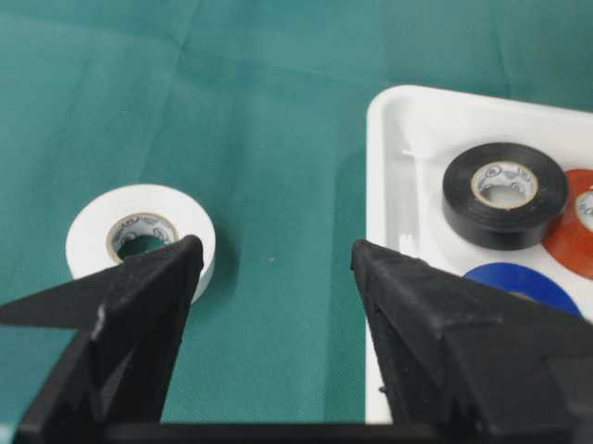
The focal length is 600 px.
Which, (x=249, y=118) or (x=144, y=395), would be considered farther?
(x=249, y=118)

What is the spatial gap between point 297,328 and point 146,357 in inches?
7.78

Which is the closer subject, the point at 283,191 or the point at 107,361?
the point at 107,361

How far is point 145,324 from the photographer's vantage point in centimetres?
10.7

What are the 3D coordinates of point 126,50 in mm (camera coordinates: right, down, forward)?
(-118, -128, 426)

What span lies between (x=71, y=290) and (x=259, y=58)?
1.188ft

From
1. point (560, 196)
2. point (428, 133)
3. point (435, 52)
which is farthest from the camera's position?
point (435, 52)

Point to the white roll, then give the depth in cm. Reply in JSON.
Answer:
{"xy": [140, 236], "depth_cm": 33.8}

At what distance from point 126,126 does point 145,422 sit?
30.0 cm

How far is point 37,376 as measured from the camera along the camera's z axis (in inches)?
3.06

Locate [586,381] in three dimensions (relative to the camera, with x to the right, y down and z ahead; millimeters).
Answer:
(39, 20, 79)

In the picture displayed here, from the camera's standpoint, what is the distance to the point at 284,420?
0.289m

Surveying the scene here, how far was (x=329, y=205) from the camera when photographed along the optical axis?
0.369 metres

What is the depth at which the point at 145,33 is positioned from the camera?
17.28 inches

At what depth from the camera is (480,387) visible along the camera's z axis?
79 millimetres

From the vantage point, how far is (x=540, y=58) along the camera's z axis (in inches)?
19.16

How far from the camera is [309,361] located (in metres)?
0.308

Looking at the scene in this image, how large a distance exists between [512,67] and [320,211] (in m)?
0.225
